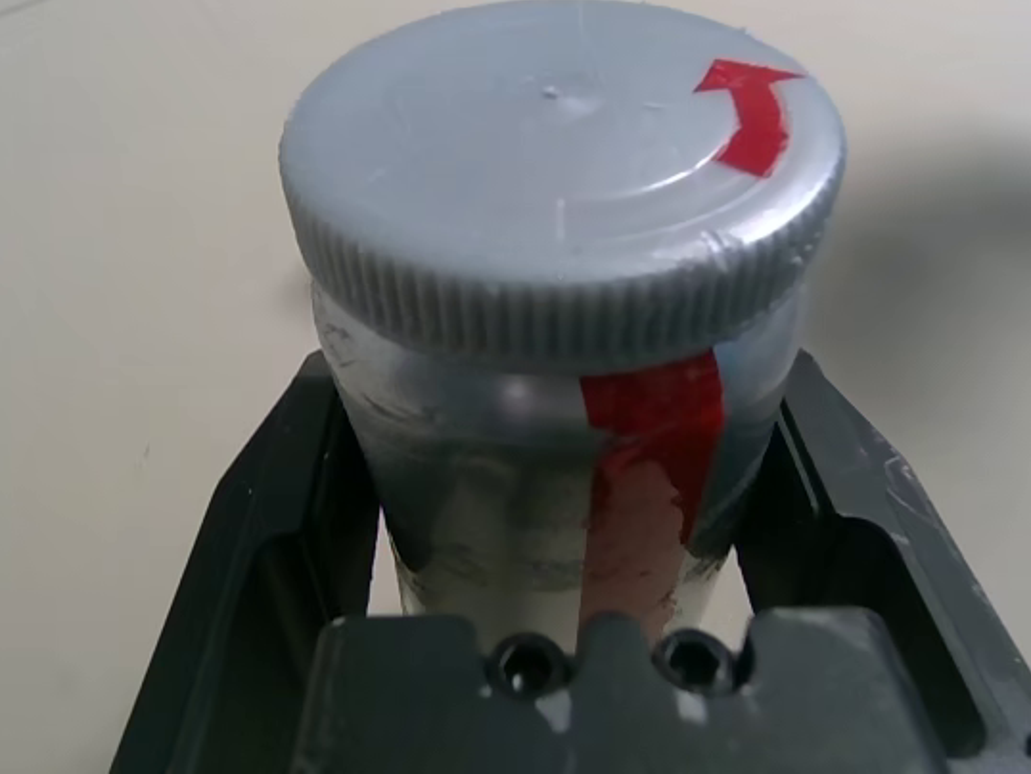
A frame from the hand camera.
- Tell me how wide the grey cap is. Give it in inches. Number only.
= 1.9
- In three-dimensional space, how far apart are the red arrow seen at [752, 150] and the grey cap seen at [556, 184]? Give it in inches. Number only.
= 0.7
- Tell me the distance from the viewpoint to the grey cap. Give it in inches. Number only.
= 2.5
